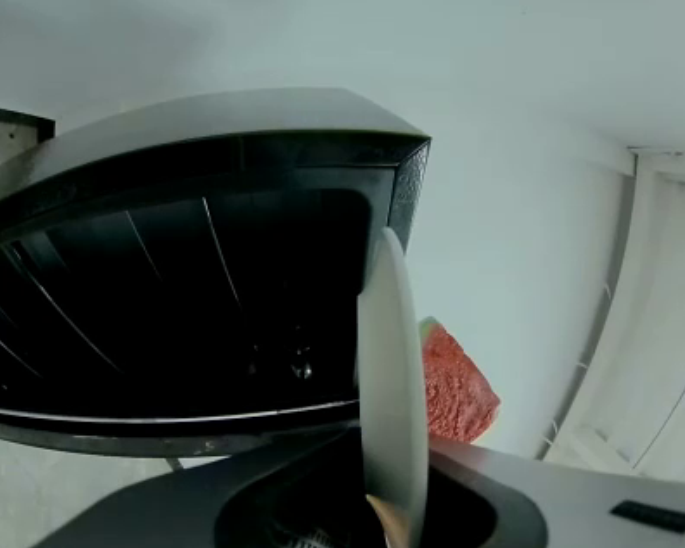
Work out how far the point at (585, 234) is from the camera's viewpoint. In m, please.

1.020

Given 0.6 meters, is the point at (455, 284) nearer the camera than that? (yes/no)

No

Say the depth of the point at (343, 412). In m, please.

0.353

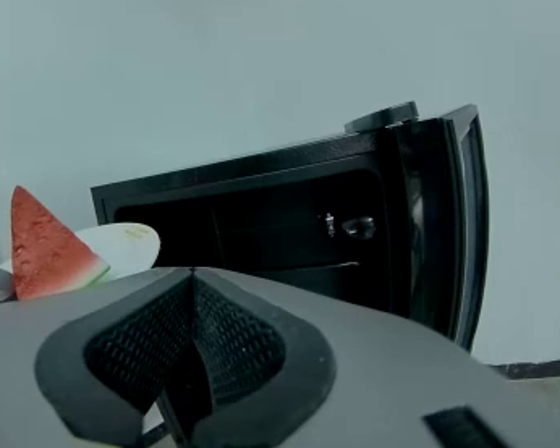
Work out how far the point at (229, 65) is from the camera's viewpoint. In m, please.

0.867

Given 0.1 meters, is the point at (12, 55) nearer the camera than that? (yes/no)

No

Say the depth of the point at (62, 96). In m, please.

0.433

